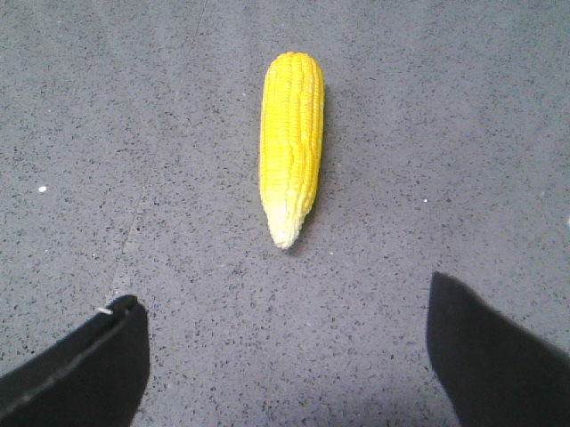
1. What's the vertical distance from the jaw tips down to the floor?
~16.2cm
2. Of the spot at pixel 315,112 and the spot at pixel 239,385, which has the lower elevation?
The spot at pixel 239,385
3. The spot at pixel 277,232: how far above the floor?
~2.6cm
